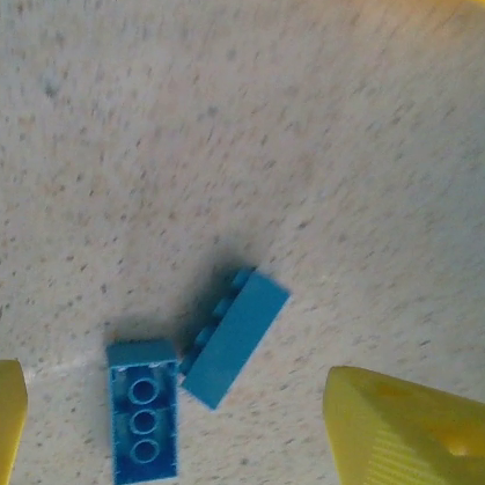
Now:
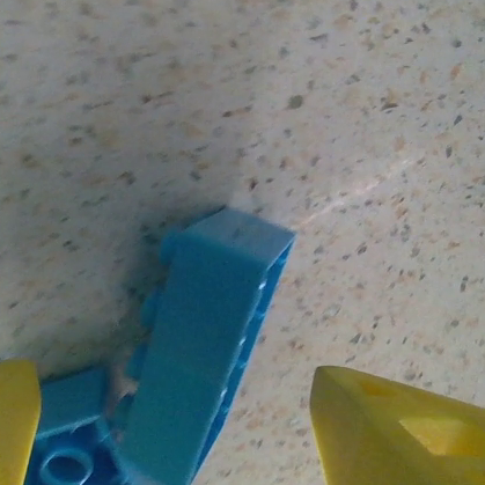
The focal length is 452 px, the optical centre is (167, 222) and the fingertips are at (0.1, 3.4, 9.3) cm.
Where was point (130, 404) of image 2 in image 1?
[196, 358]
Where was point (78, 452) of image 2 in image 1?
[153, 381]
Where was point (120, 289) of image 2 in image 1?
[189, 297]
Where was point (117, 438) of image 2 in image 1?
[179, 378]
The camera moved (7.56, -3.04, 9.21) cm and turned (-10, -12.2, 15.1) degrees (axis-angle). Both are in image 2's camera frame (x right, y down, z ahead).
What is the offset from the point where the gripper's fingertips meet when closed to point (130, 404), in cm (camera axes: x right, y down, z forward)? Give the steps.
Same point in image 1: (196, 358)
Lens distortion: small
With the camera's turn undone = (196, 358) rotated by (10, 12.2, -15.1) degrees = (317, 255)
Parallax in x = 317 - 130 = 187 px
Pixels from centre = 317 - 167 = 150 px
Depth = (focal length × move right - pixels from centre × move ahead) / parallax = (452 × 7.56 - 150 × 9.21) / 187 = (3417.12 - 1381.5) / 187 = 2035.62 / 187 = 10.9 cm
Right of the camera = (x - centre x) × depth / focal length = (130 - 167) × 10.9 / 452 = -0.9 cm
Down from the camera = (y - centre y) × depth / focal length = (404 - 222) × 10.9 / 452 = 4.4 cm
Offset = (right, down, depth) - fingertips = (-0.9, 4.4, 10.9) - (0.1, 3.4, 9.3) = (-1.0, 1.0, 1.6) cm
Between the fingers? maybe
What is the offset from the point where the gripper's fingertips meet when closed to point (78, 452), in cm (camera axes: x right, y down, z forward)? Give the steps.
Same point in image 1: (153, 381)
Lens distortion: small
With the camera's turn undone = (153, 381) rotated by (10, 12.2, -15.1) degrees = (279, 286)
Parallax in x = 279 - 78 = 201 px
Pixels from centre = 279 - 167 = 112 px
Depth = (focal length × move right - pixels from centre × move ahead) / parallax = (452 × 7.56 - 112 × 9.21) / 201 = (3417.12 - 1031.52) / 201 = 2385.6 / 201 = 11.9 cm
Right of the camera = (x - centre x) × depth / focal length = (78 - 167) × 11.9 / 452 = -2.3 cm
Down from the camera = (y - centre y) × depth / focal length = (452 - 222) × 11.9 / 452 = 6.1 cm
Offset = (right, down, depth) - fingertips = (-2.3, 6.1, 11.9) - (0.1, 3.4, 9.3) = (-2.4, 2.7, 2.6) cm
Between the fingers? no
